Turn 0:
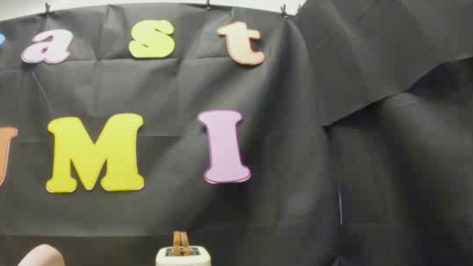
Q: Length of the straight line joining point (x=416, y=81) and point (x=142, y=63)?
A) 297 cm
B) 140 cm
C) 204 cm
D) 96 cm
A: D) 96 cm
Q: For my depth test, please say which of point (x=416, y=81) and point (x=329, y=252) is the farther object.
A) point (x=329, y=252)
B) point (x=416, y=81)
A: A) point (x=329, y=252)
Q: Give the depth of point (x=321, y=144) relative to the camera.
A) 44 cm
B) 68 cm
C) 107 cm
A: C) 107 cm
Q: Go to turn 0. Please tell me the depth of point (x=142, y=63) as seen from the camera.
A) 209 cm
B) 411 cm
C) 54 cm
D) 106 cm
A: D) 106 cm
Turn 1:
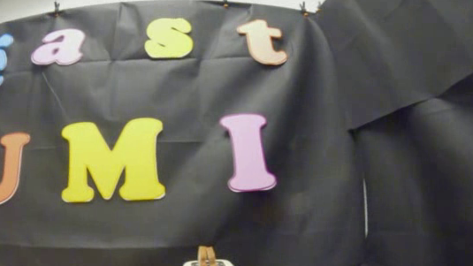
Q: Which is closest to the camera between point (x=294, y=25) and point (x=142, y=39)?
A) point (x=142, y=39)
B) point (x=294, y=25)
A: A) point (x=142, y=39)
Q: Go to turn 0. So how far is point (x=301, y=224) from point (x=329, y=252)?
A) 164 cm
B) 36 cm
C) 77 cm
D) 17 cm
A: D) 17 cm
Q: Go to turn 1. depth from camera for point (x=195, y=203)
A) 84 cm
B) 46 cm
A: A) 84 cm
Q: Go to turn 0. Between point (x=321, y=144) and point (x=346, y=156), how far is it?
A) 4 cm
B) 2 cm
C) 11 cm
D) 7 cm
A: C) 11 cm
